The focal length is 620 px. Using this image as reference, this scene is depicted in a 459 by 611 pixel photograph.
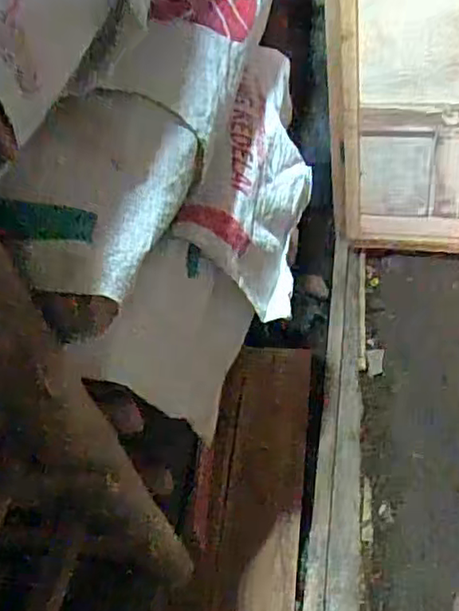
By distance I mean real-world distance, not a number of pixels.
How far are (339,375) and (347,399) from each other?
7.1 cm

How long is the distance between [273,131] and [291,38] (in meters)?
0.554

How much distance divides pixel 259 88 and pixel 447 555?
3.570 feet

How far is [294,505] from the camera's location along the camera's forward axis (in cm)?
134.1

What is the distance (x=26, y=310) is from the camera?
557 mm

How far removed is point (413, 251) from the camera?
1.978 meters

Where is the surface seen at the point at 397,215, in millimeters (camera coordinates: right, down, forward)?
(518, -274, 1908)

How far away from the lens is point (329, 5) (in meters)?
1.334

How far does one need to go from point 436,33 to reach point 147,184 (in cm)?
114.3

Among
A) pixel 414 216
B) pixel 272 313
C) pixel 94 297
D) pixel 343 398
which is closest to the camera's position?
pixel 94 297

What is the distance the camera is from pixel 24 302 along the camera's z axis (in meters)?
0.550

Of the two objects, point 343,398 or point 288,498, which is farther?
point 343,398

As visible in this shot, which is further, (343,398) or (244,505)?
(343,398)

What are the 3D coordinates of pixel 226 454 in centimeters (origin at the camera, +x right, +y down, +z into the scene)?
(-0.5, 32.9, 135.3)

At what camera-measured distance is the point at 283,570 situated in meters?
1.261

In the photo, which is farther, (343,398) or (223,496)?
(343,398)

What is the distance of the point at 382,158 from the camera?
5.765 ft

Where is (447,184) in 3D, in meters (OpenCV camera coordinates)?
(0.649, -0.360, 1.836)

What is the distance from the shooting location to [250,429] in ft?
4.707

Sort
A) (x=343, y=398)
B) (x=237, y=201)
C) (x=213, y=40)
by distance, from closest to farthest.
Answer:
(x=213, y=40) → (x=237, y=201) → (x=343, y=398)

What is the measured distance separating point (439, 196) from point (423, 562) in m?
1.081

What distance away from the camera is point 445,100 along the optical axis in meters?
1.614

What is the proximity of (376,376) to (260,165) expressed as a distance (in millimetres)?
958
